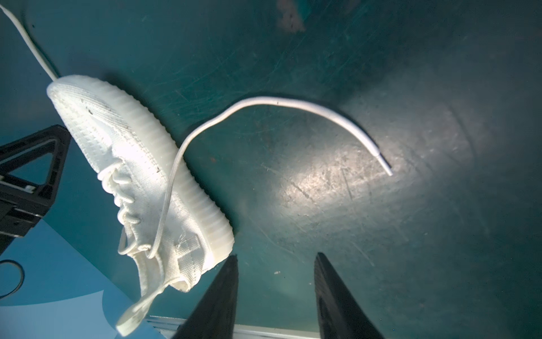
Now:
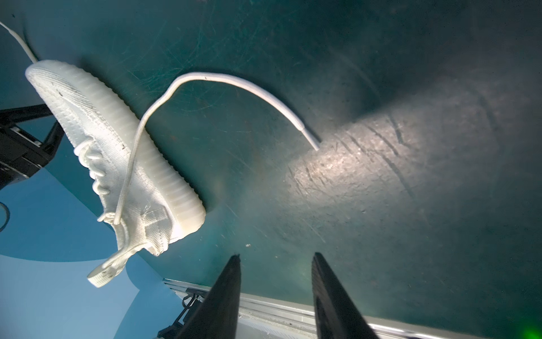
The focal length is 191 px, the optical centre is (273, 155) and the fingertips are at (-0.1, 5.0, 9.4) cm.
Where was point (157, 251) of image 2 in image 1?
[189, 286]
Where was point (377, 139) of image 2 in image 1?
[454, 165]
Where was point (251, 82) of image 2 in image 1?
[330, 109]
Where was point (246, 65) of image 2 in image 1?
[326, 92]
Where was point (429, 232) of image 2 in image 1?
[491, 251]
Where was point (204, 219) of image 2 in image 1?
[232, 245]
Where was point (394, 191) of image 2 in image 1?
[462, 212]
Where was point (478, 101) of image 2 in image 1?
out of view
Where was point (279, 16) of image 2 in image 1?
[374, 52]
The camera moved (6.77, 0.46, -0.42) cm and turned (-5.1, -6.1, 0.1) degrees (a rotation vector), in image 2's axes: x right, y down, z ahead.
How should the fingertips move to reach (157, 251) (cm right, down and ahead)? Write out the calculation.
Match in image 1: (189, 286)
Lens distortion: small
Without the rotation = (189, 286) rotated by (5.1, 6.1, -0.1) degrees = (216, 258)
Shift in x = 216 - 157 = 59 px
Pixels from centre = 216 - 273 = -57 px
Depth = (focal length * move right - pixels from centre * move ahead) / shift = (191 * 6.77 - (-57) * (-0.42)) / 59 = (1293.07 - 23.94) / 59 = 1269.13 / 59 = 21.5 cm
Right of the camera: about -13.2 cm
Down from the camera: about 10.2 cm
From the fingertips = (right, down, depth) - fingertips = (-13.2, 10.2, 21.5) - (-0.1, 5.0, 9.4) = (-13.1, 5.2, 12.1) cm
Would the fingertips close on that exact spot? no
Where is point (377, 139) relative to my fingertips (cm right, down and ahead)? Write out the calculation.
Match in image 1: (454, 165)
Lens distortion: small
Without the rotation = (454, 165) rotated by (5.1, 6.1, -0.1) degrees = (497, 148)
Shift in x = 497 - 377 = 120 px
Pixels from centre = 497 - 273 = 224 px
Depth = (focal length * move right - pixels from centre * move ahead) / shift = (191 * 6.77 - 224 * (-0.42)) / 120 = (1293.07 - (-94.08)) / 120 = 1387.15 / 120 = 11.6 cm
Right of the camera = (x - centre x) * depth / focal length = (377 - 273) * 11.6 / 191 = 6.3 cm
Down from the camera = (y - centre y) * depth / focal length = (139 - 155) * 11.6 / 191 = -1.0 cm
From the fingertips = (right, down, depth) - fingertips = (6.3, -1.0, 11.6) - (-0.1, 5.0, 9.4) = (6.4, -6.0, 2.2) cm
Would the fingertips close on that exact spot? no
